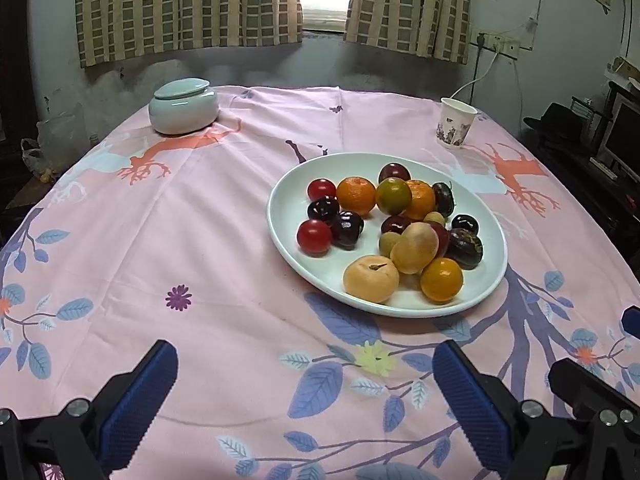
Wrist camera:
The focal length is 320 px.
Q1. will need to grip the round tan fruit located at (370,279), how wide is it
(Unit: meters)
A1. 0.044 m.

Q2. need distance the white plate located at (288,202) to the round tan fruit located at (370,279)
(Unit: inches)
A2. 5.5 in.

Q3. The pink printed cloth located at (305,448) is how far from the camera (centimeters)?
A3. 17.7 cm.

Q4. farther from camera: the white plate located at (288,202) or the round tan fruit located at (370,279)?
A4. The white plate.

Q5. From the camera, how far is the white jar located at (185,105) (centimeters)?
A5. 49.1 cm.

